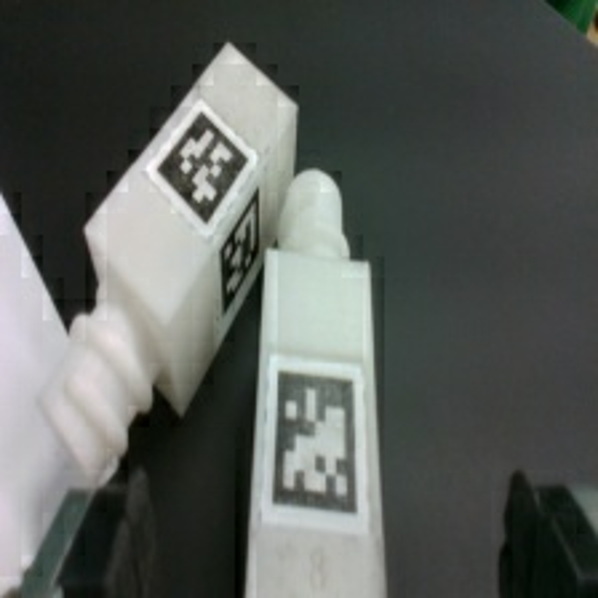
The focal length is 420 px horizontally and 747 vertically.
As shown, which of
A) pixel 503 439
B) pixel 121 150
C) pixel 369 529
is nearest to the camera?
pixel 369 529

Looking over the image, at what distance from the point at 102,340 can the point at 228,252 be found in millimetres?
38

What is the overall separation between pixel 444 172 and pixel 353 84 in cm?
4.8

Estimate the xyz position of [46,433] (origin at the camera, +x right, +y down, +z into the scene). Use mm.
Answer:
(-77, 24, 127)

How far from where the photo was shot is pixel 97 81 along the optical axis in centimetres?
18.4

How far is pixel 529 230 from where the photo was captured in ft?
0.576

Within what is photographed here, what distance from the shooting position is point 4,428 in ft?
0.414

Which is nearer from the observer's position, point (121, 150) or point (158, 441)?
point (158, 441)

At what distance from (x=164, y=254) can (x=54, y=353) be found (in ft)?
0.157

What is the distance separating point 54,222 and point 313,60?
0.387 feet

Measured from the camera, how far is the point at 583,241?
176 millimetres

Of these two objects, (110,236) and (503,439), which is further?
(503,439)

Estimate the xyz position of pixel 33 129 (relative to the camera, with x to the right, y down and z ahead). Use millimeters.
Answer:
(-109, -38, 171)

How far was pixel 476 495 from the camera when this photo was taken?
13.3 centimetres

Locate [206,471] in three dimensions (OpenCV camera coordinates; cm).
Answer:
(-2.9, 3.0, 12.8)

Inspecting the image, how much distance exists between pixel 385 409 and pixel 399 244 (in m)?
0.044

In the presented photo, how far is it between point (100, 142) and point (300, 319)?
0.354 feet

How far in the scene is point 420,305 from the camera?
157 millimetres

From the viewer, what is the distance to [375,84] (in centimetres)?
20.1

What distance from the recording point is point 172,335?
0.378 ft

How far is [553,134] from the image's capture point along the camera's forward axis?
0.200 metres

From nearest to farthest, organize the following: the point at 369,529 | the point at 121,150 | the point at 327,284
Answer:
the point at 369,529
the point at 327,284
the point at 121,150

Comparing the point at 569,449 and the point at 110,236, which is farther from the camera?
the point at 569,449
